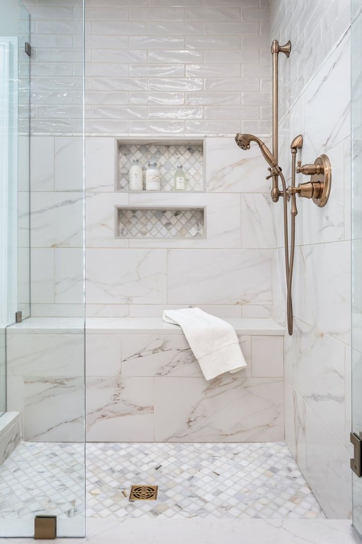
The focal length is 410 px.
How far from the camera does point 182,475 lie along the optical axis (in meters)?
1.74

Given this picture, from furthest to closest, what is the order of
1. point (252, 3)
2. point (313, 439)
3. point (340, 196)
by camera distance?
point (252, 3) > point (313, 439) > point (340, 196)

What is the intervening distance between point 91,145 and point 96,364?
4.41ft

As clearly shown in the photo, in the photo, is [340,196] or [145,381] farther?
[145,381]

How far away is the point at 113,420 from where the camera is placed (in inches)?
83.2

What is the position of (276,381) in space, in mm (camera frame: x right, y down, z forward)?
(495, 566, 2111)

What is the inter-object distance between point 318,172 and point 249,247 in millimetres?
1034

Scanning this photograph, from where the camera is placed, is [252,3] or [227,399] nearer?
[227,399]

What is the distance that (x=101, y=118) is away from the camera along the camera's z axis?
2.54m

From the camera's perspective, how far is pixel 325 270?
1519mm

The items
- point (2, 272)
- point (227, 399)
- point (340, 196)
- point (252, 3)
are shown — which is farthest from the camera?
point (252, 3)

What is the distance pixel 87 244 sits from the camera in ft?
8.32

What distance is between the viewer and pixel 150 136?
2523mm

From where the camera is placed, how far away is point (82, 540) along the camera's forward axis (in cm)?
89

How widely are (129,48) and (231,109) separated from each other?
738 mm

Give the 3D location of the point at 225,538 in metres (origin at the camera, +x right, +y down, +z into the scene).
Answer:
(0.10, 0.59, 0.91)

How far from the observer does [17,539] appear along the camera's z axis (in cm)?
87

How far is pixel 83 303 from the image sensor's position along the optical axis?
0.95 metres

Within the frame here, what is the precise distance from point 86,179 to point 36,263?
69.2 inches

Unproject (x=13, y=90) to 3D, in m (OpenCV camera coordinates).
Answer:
(-0.37, -0.40, 0.89)

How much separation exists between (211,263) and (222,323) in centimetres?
54

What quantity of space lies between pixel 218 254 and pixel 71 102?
1.71 m

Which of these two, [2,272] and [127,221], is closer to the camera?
[2,272]
